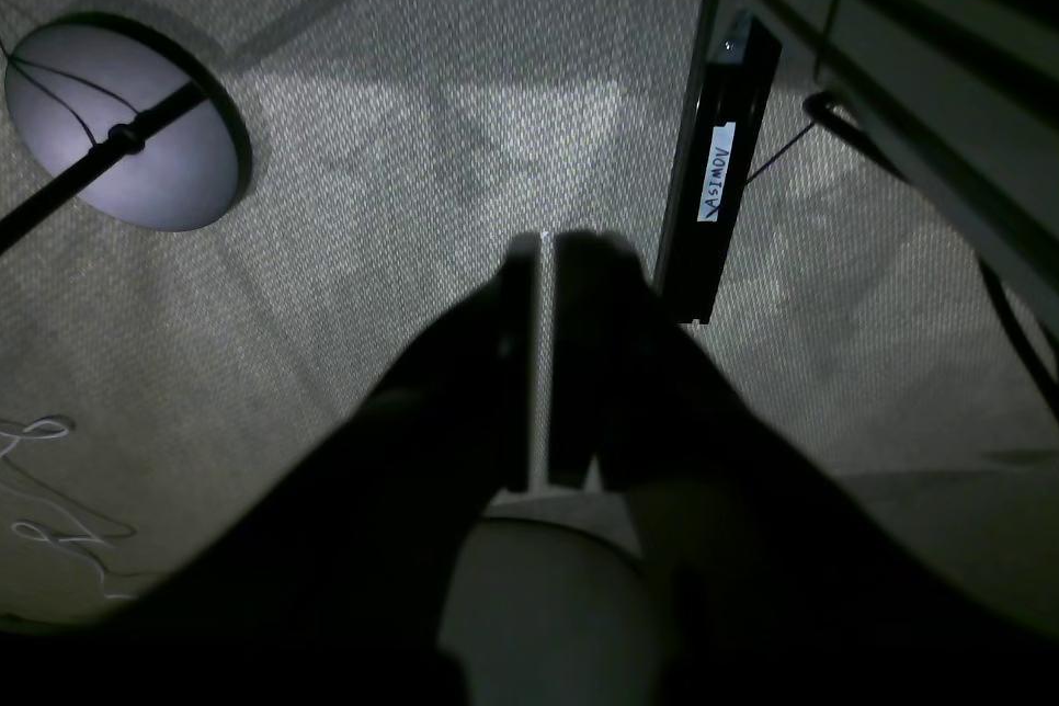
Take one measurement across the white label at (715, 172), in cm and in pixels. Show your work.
Real span: about 9.9 cm
Edge pixels: (707, 222), (725, 122)
Apparent span = sqrt((725 - 707)^2 + (222 - 122)^2) = 102 px
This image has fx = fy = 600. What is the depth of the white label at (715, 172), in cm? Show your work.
Distance = focal length * real span / apparent span = 600 * 9.9 / 102 = 58.2 cm
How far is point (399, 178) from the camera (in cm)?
59.0
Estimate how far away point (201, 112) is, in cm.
53.5
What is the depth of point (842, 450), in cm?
83.5
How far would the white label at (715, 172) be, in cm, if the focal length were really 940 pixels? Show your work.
Distance = focal length * real span / apparent span = 940 * 9.9 / 102 = 91.2 cm
